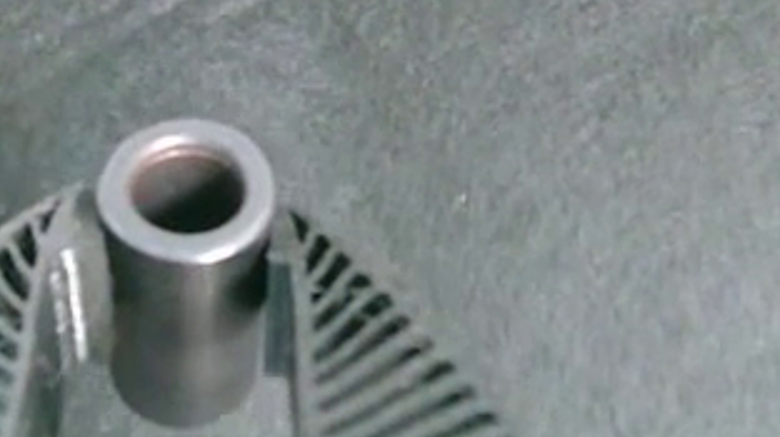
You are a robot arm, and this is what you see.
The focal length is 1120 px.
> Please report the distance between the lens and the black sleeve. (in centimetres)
12.9
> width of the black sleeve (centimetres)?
1.7
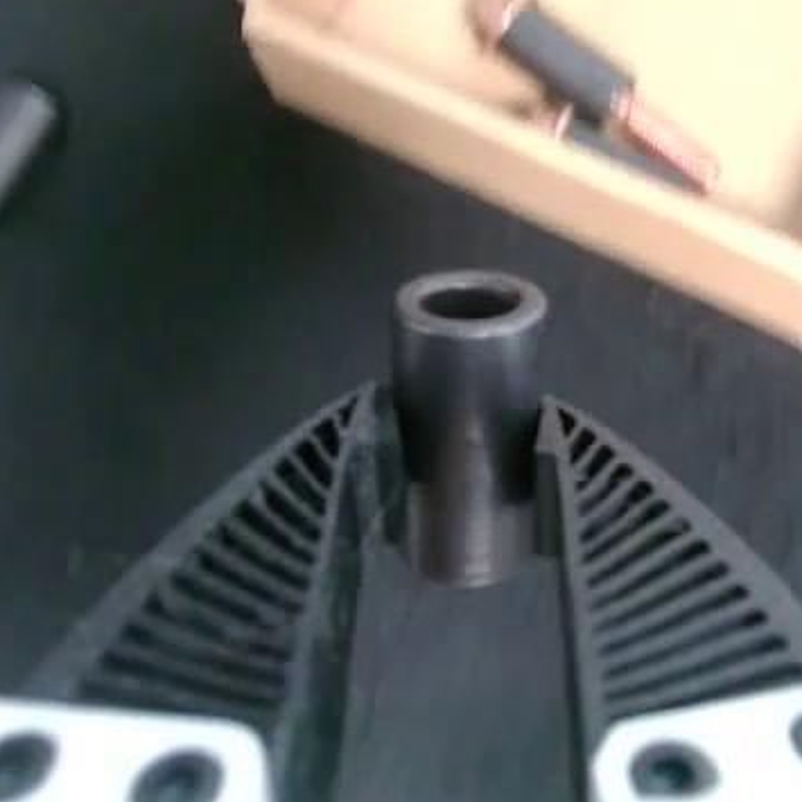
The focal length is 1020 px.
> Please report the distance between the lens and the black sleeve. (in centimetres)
12.2
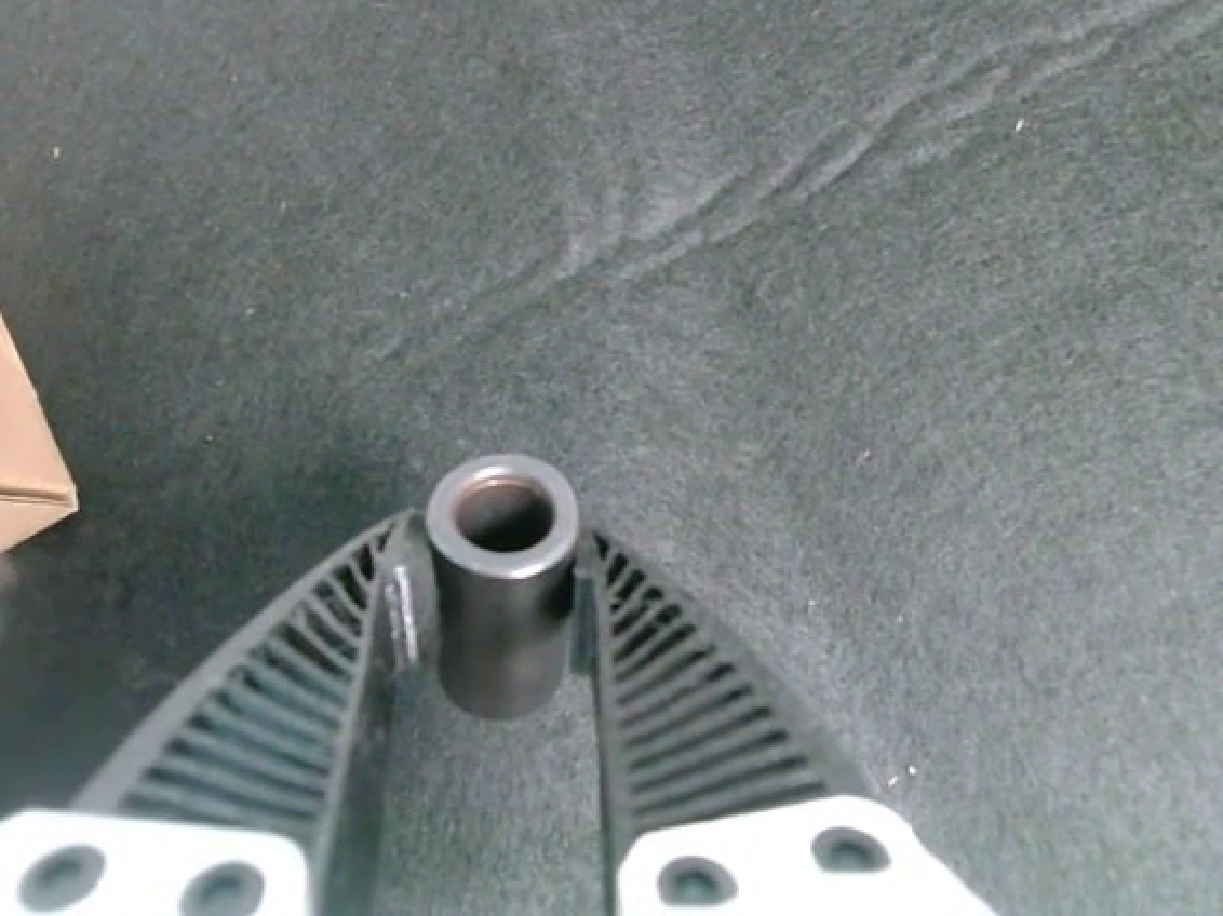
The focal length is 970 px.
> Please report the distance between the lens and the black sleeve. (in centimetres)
11.8
